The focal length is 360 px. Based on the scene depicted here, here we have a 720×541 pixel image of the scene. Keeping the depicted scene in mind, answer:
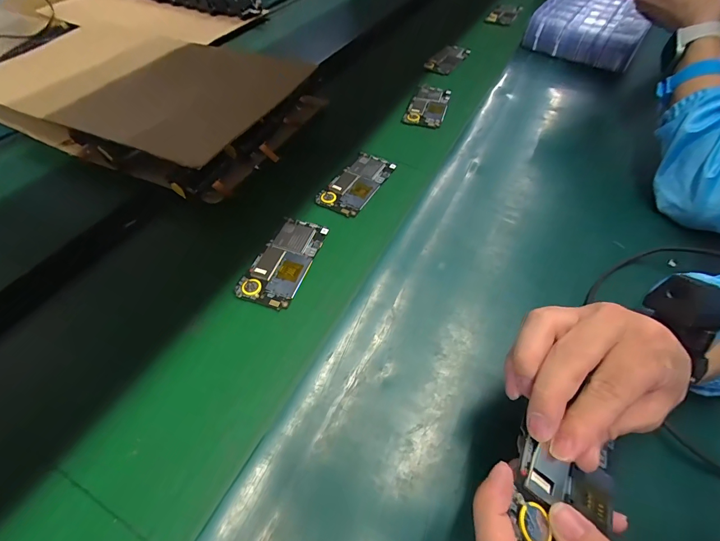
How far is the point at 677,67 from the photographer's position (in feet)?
1.53

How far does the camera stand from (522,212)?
0.46 meters

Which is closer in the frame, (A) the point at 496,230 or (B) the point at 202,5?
(A) the point at 496,230

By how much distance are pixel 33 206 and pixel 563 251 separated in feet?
2.49

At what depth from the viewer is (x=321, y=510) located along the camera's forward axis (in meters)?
0.27

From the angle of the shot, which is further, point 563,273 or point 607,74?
point 607,74

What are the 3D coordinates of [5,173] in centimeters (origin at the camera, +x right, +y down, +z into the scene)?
(-53.1, -14.5, 53.4)

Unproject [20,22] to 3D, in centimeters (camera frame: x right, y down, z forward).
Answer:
(-79.8, -58.3, 83.7)

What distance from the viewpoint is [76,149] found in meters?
0.55

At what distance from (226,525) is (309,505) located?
0.06 meters

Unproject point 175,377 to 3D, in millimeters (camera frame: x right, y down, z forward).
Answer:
(-175, 101, 338)

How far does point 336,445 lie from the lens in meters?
0.29

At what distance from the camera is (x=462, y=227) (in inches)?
17.53

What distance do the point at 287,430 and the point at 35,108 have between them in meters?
0.83

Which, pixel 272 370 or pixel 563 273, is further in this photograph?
pixel 563 273

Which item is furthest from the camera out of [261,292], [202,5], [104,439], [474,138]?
[202,5]

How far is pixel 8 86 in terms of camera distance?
66.1cm

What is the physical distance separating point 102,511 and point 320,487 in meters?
0.17

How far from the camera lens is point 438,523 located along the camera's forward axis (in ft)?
0.87

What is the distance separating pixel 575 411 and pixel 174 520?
0.29 metres

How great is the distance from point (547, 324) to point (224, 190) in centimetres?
42.3

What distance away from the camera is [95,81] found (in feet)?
2.32

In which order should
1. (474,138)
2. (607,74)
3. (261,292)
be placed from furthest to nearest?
(607,74) > (474,138) > (261,292)
